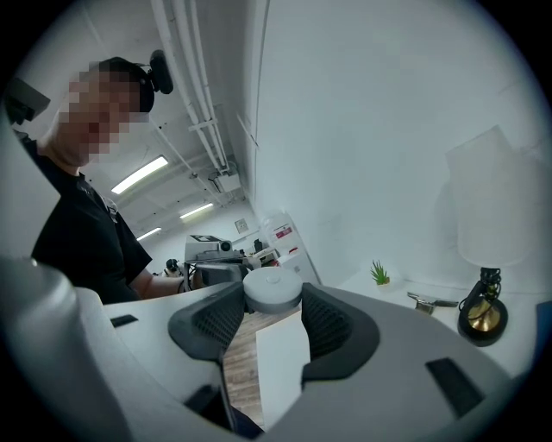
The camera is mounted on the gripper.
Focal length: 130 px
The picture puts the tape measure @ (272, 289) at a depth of 0.09 m.
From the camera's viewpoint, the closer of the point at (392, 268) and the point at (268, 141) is the point at (392, 268).
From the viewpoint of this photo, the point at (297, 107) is 0.55 m away.
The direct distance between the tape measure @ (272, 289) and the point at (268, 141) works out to 1.30 m.
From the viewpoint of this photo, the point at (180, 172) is 2.82 m away.
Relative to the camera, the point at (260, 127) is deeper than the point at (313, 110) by 0.67 m.
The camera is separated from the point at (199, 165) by 2.92 m.
